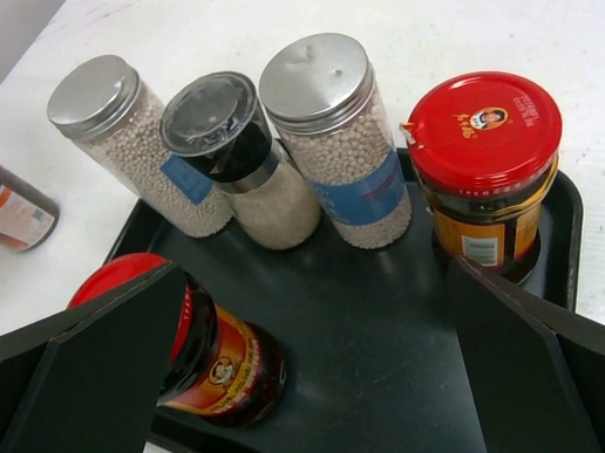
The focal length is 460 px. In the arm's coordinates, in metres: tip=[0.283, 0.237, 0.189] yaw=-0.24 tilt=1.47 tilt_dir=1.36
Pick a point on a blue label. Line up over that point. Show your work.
Blue label: at (360, 203)
Where the gripper would land: (405, 387)
Gap right in the picture ≈ -0.005 m
Gap up in the picture ≈ 0.092 m
Picture right, in the arm's axes = (cos(yaw), sin(yaw)) = (cos(-0.24), sin(-0.24)) = (0.971, -0.238)
Picture up, in the arm's axes = (-sin(yaw), cos(yaw)) = (0.238, 0.971)
Move = gap right * picture right + gap up * picture up = -0.005 * (0.971, -0.238) + 0.092 * (0.238, 0.971) = (0.017, 0.091) m
Goal = tip + move = (0.283, 0.237) + (0.017, 0.091) = (0.300, 0.328) m
Length of the move = sqrt(0.017^2 + 0.091^2) = 0.093 m
Lined up before moving (within 0.02 m)? 0.093 >= 0.02, so no
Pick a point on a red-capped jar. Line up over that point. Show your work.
Red-capped jar: at (483, 132)
Where the gripper would land: (405, 387)
Gap right in the picture ≈ 0.065 m
Gap up in the picture ≈ 0.070 m
Picture right, in the arm's axes = (cos(yaw), sin(yaw)) = (cos(-0.24), sin(-0.24)) = (0.971, -0.238)
Picture up, in the arm's axes = (-sin(yaw), cos(yaw)) = (0.238, 0.971)
Move = gap right * picture right + gap up * picture up = 0.065 * (0.971, -0.238) + 0.070 * (0.238, 0.971) = (0.080, 0.053) m
Goal = tip + move = (0.283, 0.237) + (0.080, 0.053) = (0.363, 0.290) m
Length of the move = sqrt(0.080^2 + 0.053^2) = 0.096 m
Lined up before moving (within 0.02 m)? 0.096 >= 0.02, so no
